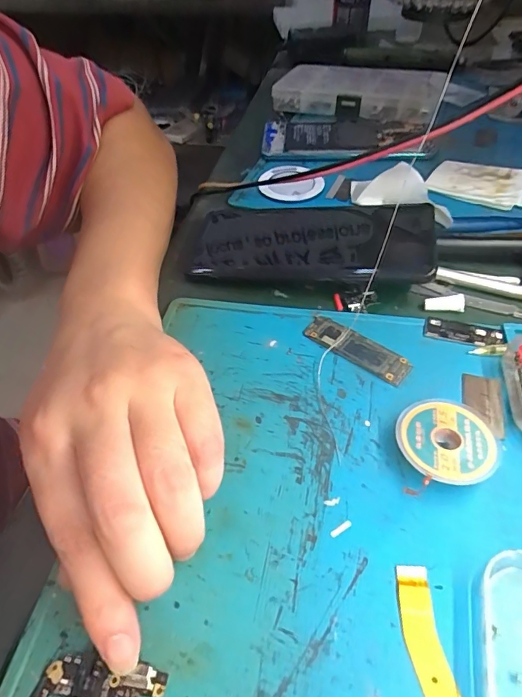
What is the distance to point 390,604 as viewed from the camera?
0.176 m

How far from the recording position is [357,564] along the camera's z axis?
7.37 inches

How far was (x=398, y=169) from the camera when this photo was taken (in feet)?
1.152

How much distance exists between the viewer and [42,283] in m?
1.498

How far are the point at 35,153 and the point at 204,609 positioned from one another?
11.19 inches

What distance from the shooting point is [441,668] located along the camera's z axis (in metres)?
0.163

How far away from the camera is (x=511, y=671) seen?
0.524ft

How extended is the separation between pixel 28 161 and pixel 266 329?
0.617 feet

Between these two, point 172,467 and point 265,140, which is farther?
point 265,140

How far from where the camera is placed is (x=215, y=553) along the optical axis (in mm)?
192

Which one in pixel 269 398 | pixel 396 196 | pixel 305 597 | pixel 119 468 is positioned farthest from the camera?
pixel 396 196

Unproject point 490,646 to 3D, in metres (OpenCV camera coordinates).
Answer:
(0.084, 0.109, 0.165)

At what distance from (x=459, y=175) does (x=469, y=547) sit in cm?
31.2

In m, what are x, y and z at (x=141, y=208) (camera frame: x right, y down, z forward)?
(-0.079, -0.092, 0.296)

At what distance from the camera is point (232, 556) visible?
7.54 inches

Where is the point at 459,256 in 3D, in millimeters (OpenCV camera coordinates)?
(139, -65, 317)

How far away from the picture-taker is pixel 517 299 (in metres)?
0.289

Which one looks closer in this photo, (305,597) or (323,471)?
(305,597)

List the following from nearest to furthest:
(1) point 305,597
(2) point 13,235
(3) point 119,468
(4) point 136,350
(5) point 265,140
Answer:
1. (3) point 119,468
2. (1) point 305,597
3. (4) point 136,350
4. (2) point 13,235
5. (5) point 265,140

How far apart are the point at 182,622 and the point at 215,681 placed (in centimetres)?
2.3

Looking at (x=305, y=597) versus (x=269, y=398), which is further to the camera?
(x=269, y=398)

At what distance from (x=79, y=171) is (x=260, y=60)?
2.453 ft

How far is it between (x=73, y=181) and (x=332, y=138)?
24.8cm
